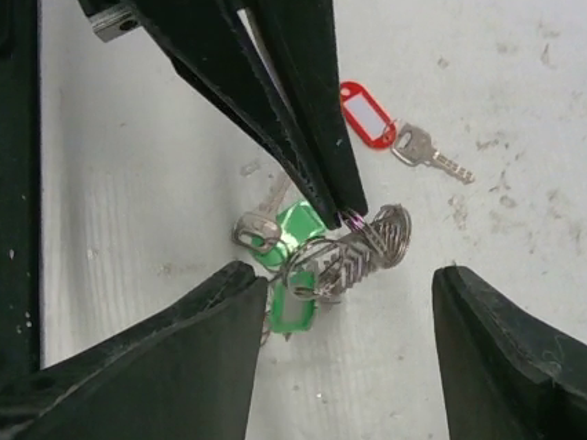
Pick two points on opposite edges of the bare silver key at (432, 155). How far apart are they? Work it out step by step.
True size ≈ 5.2 cm
Edges: (397, 138), (473, 176)
Size in the image = √((473 - 397)² + (176 - 138)²) = 85 px
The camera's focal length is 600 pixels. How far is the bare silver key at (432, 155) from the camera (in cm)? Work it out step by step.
Distance from the camera = focal length · true size / size in the image = 600 · 5.2 / 85 = 36.7 cm
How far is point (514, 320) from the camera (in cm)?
10.2
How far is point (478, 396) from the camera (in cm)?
10.0
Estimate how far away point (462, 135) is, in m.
0.372
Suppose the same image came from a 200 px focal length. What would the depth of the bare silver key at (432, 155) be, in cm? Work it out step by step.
Distance from the camera = focal length · true size / size in the image = 200 · 5.2 / 85 = 12.2 cm
